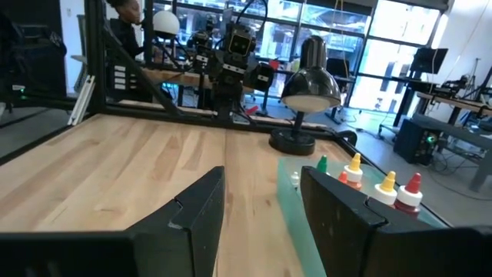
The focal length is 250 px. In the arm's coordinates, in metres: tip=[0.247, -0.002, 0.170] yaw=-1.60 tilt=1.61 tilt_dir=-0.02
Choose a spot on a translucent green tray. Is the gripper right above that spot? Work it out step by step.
Translucent green tray: at (290, 165)
Going straight down, the gripper lands: below the image
Offset right in the image ~ 0.084 m
Offset up in the image ~ 0.312 m
Image right, in the arm's axes = (cos(yaw), sin(yaw)) = (cos(-1.60), sin(-1.60)) = (-0.029, -1.000)
Image up, in the arm's axes = (-sin(yaw), cos(yaw)) = (1.000, -0.029)
Move = offset right * image right + offset up * image up = 0.084 * (-0.029, -1.000) + 0.312 * (1.000, -0.029) = (0.310, -0.093) m
Goal = tip + move = (0.247, -0.002) + (0.310, -0.093) = (0.557, -0.095) m
Distance to move = sqrt(0.310**2 + (-0.093)**2) = 0.324 m
Lined up (within 0.02 m)? 0.324 >= 0.02, so no
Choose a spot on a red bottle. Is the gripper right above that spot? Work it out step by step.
Red bottle: at (409, 197)
Going straight down, the gripper lands: below the image
Offset right in the image ~ 0.212 m
Offset up in the image ~ 0.182 m
Image right, in the arm's axes = (cos(yaw), sin(yaw)) = (cos(-1.60), sin(-1.60)) = (-0.029, -1.000)
Image up, in the arm's axes = (-sin(yaw), cos(yaw)) = (1.000, -0.029)
Move = offset right * image right + offset up * image up = 0.212 * (-0.029, -1.000) + 0.182 * (1.000, -0.029) = (0.176, -0.217) m
Goal = tip + move = (0.247, -0.002) + (0.176, -0.217) = (0.423, -0.219) m
Distance to move = sqrt(0.176**2 + (-0.217)**2) = 0.279 m
Lined up (within 0.02 m)? 0.279 >= 0.02, so no
